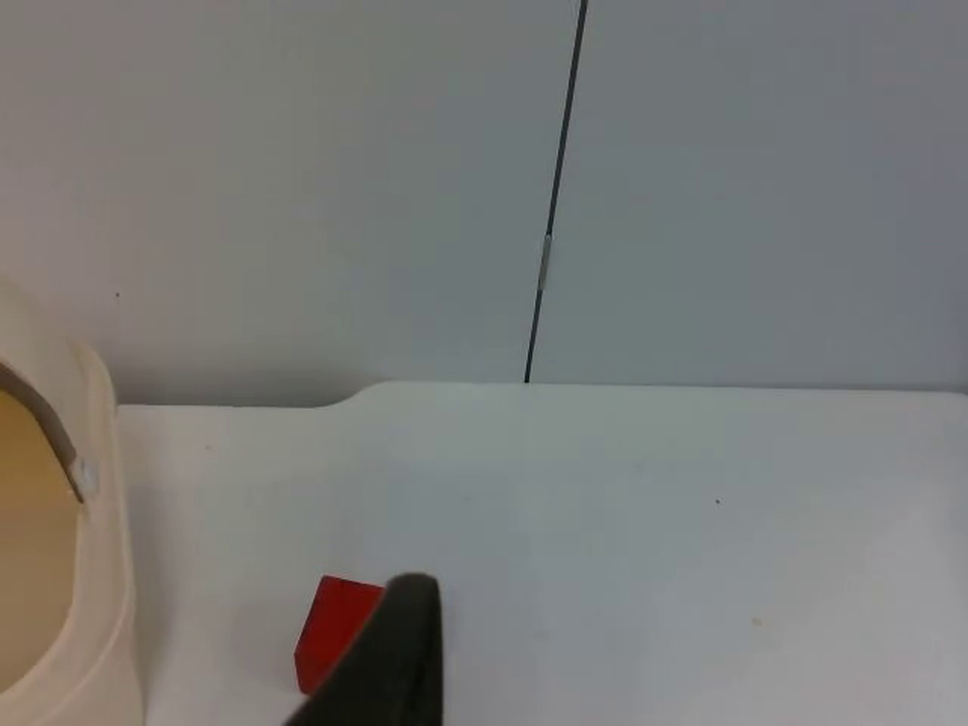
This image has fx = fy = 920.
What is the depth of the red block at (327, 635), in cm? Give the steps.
Physical span ≈ 6.6 cm
Endpoints: (301, 688), (354, 582)
Apparent span = sqrt((354 - 301)^2 + (688 - 582)^2) = 119 px
Depth = focal length * physical span / apparent span = 920 * 6.6 / 119 = 51.0 cm
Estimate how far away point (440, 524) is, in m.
0.63
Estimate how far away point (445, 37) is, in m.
0.52
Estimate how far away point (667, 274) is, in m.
0.66
